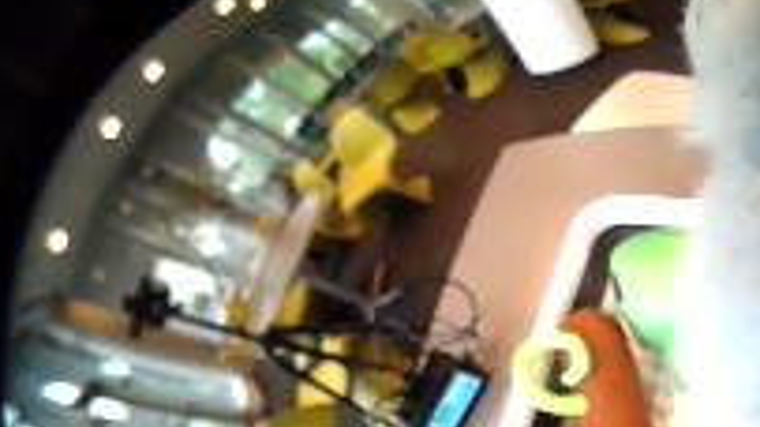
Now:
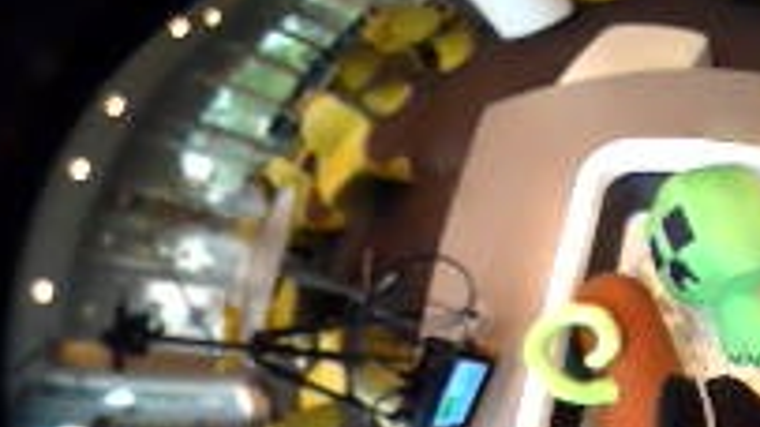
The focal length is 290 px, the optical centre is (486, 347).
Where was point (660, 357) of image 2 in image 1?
[626, 383]
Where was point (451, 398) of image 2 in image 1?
[446, 405]
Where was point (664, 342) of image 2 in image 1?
[630, 371]
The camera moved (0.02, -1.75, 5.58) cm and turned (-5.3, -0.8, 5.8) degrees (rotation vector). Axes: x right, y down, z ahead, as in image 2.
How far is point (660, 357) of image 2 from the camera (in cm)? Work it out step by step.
Same point in image 1: (626, 383)
Lens distortion: too large to triangulate
Depth ≈ 24.5 cm
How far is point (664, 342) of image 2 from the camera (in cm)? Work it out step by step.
Same point in image 1: (630, 371)
Lens distortion: too large to triangulate
Depth ≈ 25.1 cm
